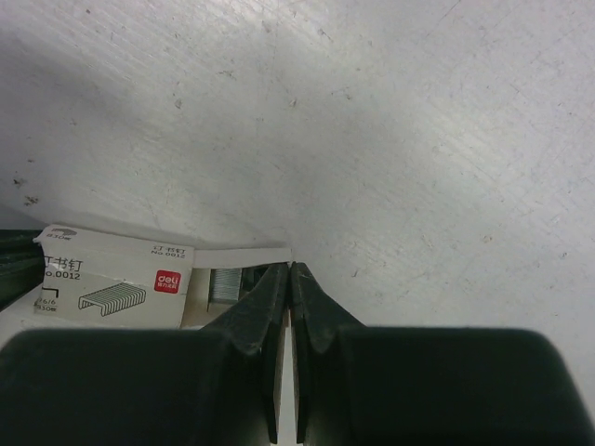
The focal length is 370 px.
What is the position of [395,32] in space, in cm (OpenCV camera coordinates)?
(3.4, -6.5, 12.5)

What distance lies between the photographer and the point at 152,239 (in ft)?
0.472

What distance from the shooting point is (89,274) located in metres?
0.130

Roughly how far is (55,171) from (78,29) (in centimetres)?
4.9

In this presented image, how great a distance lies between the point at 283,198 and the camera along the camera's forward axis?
0.144 metres

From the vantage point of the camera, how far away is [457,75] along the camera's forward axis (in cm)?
13.3

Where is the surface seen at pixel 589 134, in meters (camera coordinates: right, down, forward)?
(0.121, -0.036, 0.149)

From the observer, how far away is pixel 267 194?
14.2 centimetres

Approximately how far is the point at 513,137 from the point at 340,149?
2.79 inches

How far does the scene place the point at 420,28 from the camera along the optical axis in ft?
0.410

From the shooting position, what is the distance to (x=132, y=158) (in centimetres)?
13.1

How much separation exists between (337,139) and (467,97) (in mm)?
52

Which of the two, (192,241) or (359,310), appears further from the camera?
(359,310)

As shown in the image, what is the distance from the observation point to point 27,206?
0.133 m

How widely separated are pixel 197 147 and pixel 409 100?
0.260 ft

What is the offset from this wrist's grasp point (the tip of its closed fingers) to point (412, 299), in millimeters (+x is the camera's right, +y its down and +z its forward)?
(58, 18, 22)

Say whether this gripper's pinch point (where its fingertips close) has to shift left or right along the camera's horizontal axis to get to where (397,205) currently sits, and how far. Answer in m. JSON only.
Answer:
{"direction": "right", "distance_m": 0.045}

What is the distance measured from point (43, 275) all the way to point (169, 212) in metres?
0.049

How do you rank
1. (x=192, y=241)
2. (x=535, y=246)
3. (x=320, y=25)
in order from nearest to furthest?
(x=320, y=25)
(x=192, y=241)
(x=535, y=246)

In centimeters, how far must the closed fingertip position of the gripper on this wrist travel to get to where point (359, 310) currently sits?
4.5

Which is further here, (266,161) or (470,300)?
(470,300)

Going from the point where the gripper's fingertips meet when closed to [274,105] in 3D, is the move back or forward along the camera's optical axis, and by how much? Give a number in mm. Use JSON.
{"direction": "back", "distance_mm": 20}

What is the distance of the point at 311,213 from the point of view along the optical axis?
0.148 m

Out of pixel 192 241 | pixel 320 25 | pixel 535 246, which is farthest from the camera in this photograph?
pixel 535 246

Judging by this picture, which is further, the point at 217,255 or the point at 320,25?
the point at 217,255

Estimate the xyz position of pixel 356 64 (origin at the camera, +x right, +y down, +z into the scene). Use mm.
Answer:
(21, -55, 127)

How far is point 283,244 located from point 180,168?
0.165ft
